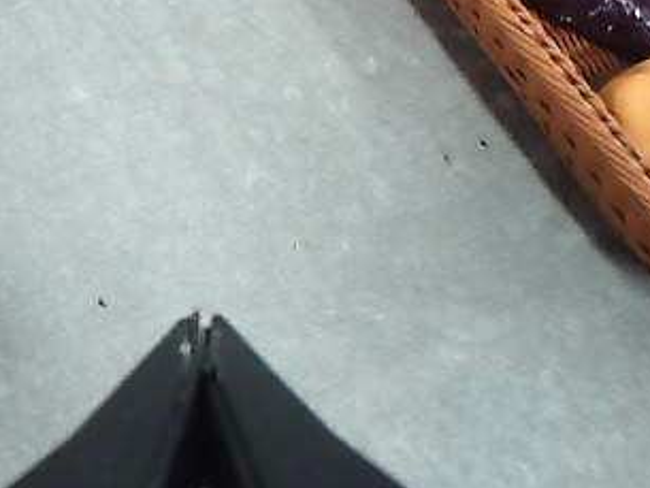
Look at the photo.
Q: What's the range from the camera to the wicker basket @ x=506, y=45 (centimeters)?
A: 48.4 cm or so.
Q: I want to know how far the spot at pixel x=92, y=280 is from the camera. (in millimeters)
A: About 402 mm from the camera.
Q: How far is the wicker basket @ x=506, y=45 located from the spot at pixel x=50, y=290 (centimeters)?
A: They're about 25.1 cm apart.
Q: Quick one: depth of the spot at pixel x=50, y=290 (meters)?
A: It's 0.395 m away.
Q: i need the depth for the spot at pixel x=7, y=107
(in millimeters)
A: Its depth is about 427 mm.
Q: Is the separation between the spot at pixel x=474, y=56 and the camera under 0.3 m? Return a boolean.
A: false
